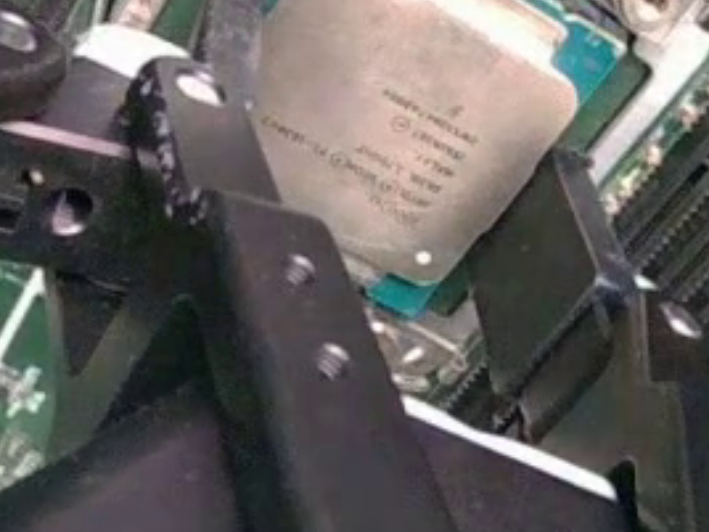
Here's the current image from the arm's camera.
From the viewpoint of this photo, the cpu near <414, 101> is 141mm away.
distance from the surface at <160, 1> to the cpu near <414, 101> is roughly 40mm
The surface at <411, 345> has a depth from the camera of 178mm.
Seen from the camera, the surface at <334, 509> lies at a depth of 66mm.
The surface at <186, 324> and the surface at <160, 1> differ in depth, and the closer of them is the surface at <186, 324>.
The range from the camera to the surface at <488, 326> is 145mm.
